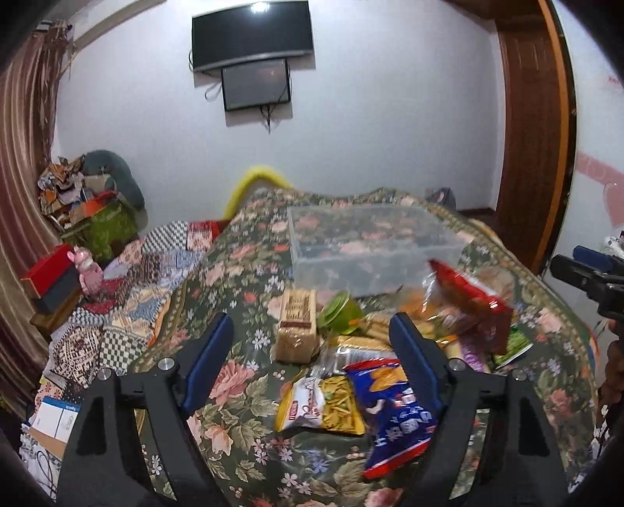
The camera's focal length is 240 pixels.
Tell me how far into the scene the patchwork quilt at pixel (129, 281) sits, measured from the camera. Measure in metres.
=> About 0.688 metres from the camera.
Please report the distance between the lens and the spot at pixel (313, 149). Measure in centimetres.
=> I'd say 144.4 centimetres.
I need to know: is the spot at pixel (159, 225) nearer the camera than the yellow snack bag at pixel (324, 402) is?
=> No
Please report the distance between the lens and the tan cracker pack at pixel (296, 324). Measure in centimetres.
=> 23.2 centimetres.
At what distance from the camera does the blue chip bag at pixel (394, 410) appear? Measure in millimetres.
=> Looks like 140 millimetres.
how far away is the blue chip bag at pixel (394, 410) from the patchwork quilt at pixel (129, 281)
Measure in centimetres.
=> About 91.6 centimetres apart.
